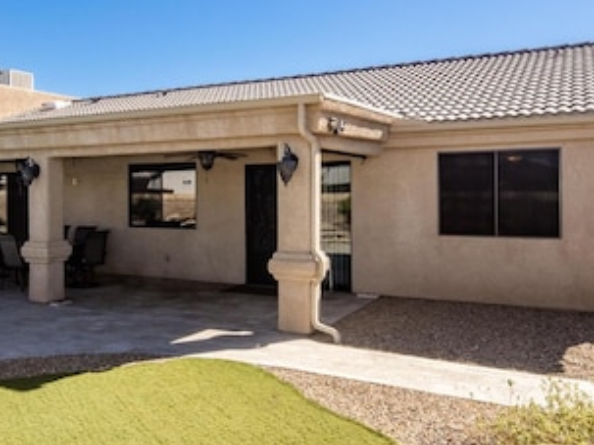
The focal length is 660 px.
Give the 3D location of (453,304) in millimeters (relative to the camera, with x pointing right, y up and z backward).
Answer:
(2653, -1402, -12384)

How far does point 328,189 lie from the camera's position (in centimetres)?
1355

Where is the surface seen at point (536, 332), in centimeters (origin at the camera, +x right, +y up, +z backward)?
(332, -153, -1035)

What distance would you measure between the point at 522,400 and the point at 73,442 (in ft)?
14.0

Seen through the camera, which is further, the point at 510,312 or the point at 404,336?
the point at 510,312

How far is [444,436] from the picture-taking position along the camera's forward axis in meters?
5.95

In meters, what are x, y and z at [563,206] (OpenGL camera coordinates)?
(4.28, 0.31, -11.80)

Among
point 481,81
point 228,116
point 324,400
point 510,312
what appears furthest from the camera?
point 481,81

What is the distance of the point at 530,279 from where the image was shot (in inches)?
481

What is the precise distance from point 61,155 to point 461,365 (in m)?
7.45

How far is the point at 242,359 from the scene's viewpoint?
828 cm

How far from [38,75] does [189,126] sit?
55.8ft

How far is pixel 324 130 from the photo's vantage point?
31.2 ft

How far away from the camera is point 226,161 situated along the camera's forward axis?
14.3m

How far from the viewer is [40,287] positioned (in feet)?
38.8

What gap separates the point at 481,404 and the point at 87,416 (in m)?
3.73

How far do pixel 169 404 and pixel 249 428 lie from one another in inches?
37.1

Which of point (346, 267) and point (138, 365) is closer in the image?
point (138, 365)

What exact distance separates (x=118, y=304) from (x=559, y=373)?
7.26 metres

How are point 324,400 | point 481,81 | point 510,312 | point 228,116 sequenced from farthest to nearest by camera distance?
point 481,81 → point 510,312 → point 228,116 → point 324,400

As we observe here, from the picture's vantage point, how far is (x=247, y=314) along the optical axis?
11.4 meters

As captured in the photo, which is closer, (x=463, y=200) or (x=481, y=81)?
(x=463, y=200)

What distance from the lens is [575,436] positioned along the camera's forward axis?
5493 mm
